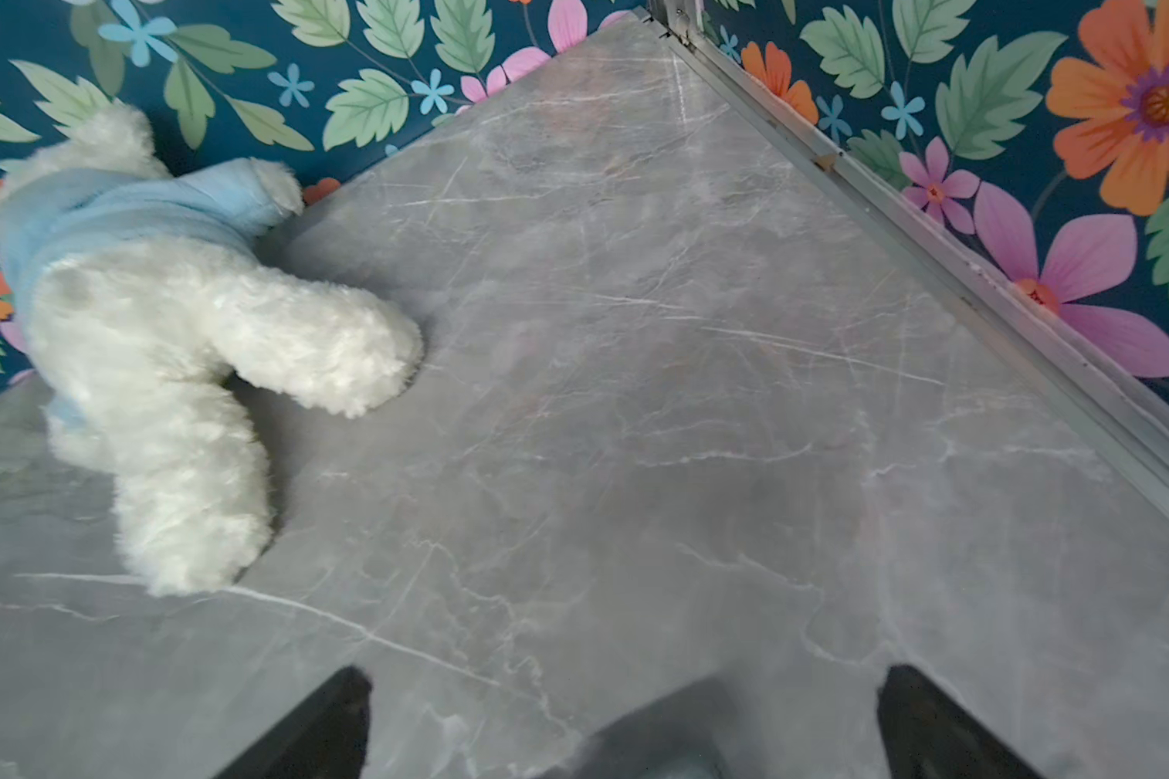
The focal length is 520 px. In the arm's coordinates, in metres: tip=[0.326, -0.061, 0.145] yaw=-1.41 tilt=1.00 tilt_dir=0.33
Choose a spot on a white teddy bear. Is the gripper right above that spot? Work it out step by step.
White teddy bear: at (170, 333)
Going straight down, the gripper lands at: (694, 708)
Gap right in the picture ~ -0.234 m
Gap up in the picture ~ 0.148 m
Picture right, in the arm's axes = (cos(yaw), sin(yaw)) = (cos(-1.41), sin(-1.41)) = (0.160, -0.987)
Picture up, in the arm's axes = (-sin(yaw), cos(yaw)) = (0.987, 0.160)
Move = gap right * picture right + gap up * picture up = -0.234 * (0.160, -0.987) + 0.148 * (0.987, 0.160) = (0.109, 0.255) m
Goal = tip + move = (0.326, -0.061) + (0.109, 0.255) = (0.435, 0.194) m
Length of the move = sqrt(0.109**2 + 0.255**2) = 0.277 m
Lined up (within 0.02 m)? 0.277 >= 0.02, so no
